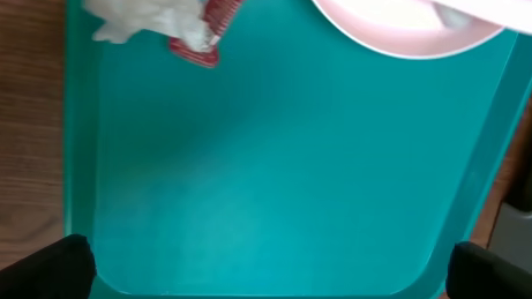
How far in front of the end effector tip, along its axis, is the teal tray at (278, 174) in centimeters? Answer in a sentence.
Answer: Along the gripper's pointing direction, the teal tray lies ahead of the fingertips by 15.3 cm.
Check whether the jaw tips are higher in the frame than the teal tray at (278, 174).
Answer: No.
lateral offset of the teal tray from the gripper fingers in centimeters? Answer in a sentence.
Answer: To line the gripper up with the teal tray, it needs to move 0.6 cm to the right.
